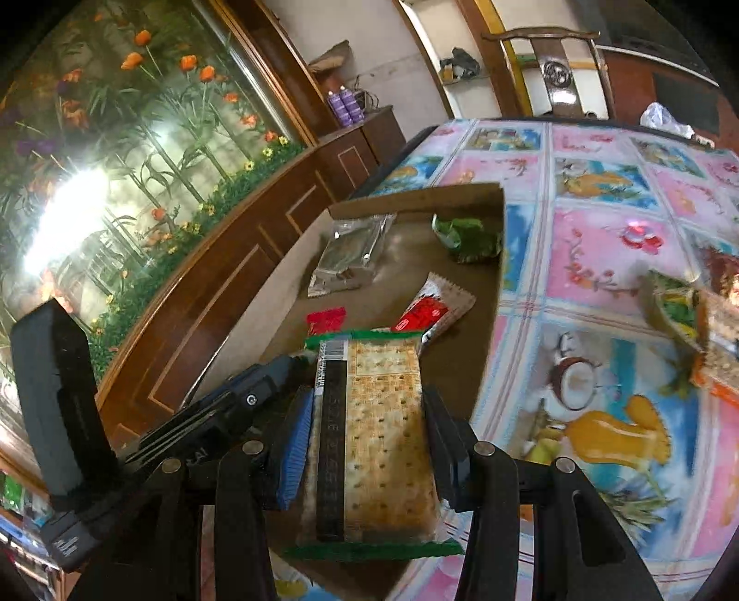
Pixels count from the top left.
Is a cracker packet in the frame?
Yep.
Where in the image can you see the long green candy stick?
No long green candy stick in view.
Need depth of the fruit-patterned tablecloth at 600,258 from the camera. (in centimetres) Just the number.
16.2
